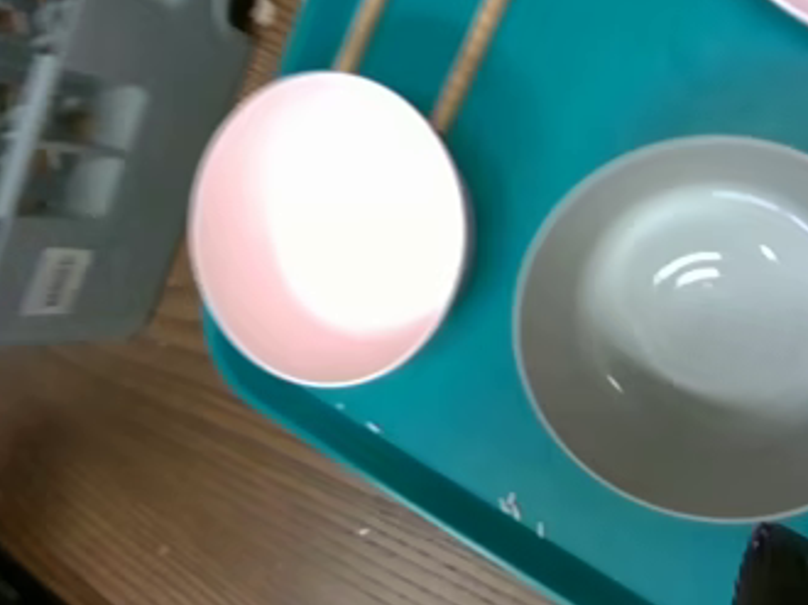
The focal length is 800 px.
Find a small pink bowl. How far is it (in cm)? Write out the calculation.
Pixel: (329, 214)
Opposite edges: (328, 72), (328, 385)
Apparent span = 385 − 72 = 313 px
True span ≈ 12.0 cm
Distance = focal length × true span / apparent span = 800 × 12.0 / 313 = 30.7 cm
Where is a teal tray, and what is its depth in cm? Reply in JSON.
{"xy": [645, 52], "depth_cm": 29.4}
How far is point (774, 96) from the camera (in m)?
0.28
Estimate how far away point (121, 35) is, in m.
0.31
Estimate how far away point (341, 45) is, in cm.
34.7
